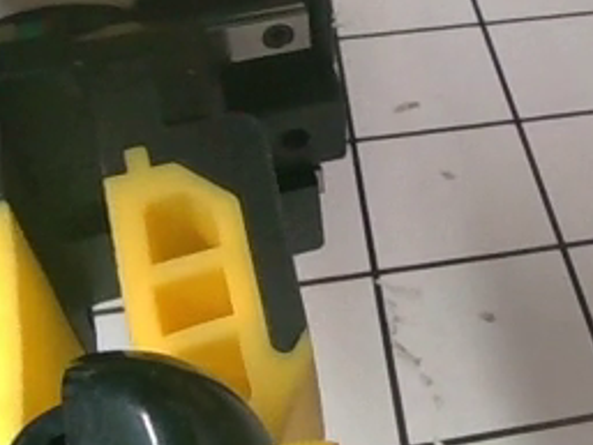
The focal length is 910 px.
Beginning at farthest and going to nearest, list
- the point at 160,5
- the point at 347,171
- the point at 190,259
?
the point at 347,171 → the point at 160,5 → the point at 190,259

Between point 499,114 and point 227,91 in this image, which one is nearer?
point 227,91

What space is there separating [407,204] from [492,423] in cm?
13.9

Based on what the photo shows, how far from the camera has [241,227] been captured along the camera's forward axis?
0.469 feet

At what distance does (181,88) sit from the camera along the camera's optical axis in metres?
0.152

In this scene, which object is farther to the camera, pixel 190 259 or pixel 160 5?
pixel 160 5

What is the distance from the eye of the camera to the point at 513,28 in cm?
59.7

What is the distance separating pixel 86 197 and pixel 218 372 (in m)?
0.049

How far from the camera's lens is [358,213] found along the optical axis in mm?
503

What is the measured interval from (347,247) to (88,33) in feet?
1.103

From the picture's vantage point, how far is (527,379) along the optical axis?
0.423 metres

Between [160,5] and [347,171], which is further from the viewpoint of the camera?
[347,171]

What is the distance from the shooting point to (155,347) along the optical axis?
13.9 centimetres

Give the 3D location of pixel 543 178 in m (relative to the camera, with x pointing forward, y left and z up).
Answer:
(0.505, -0.140, 0.024)

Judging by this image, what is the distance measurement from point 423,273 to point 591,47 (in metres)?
0.219

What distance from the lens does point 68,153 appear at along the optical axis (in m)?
0.165

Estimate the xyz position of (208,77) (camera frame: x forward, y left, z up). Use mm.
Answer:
(153, 14, 24)

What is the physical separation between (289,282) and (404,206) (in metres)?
0.367

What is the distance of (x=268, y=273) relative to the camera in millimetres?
141

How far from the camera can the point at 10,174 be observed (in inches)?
6.04

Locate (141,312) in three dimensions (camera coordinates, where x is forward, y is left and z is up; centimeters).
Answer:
(14.0, 2.2, -1.3)

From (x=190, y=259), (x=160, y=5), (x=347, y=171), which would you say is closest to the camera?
(x=190, y=259)
